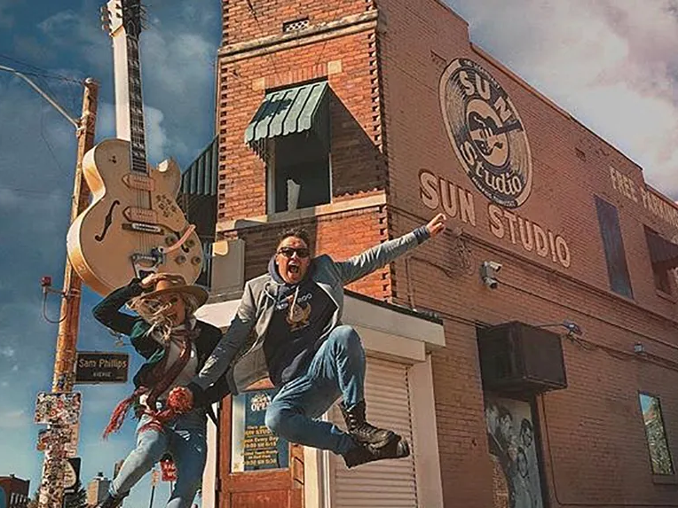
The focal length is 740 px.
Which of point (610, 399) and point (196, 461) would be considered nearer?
point (196, 461)

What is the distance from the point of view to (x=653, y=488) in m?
14.3

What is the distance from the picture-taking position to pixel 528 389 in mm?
11489

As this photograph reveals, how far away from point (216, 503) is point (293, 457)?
113 cm

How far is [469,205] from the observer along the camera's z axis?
12.4 m

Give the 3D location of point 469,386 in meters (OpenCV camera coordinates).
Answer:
(1.88, 1.91, 10.69)

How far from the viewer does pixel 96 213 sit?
322 inches

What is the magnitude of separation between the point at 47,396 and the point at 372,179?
5262 millimetres

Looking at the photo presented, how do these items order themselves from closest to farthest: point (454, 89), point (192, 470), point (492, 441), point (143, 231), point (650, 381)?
point (192, 470)
point (143, 231)
point (492, 441)
point (454, 89)
point (650, 381)

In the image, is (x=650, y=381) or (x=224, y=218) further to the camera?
(x=650, y=381)

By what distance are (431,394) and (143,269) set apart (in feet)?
13.6

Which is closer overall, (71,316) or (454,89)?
(71,316)

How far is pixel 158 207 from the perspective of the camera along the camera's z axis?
8.82m

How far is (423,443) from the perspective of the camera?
9.61 meters

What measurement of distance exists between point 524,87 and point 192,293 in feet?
38.8

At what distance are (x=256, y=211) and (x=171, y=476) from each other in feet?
22.0

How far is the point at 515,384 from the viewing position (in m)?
10.9

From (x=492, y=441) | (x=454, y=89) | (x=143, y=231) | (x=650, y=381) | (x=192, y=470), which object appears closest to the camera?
(x=192, y=470)

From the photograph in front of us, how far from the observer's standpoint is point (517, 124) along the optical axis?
47.4 feet

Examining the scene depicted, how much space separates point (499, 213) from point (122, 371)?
24.0 ft

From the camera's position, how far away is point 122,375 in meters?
8.32

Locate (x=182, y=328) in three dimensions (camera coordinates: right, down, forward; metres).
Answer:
(-1.01, 0.48, 4.82)

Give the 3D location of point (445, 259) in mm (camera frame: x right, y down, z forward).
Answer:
(1603, 80, 11256)
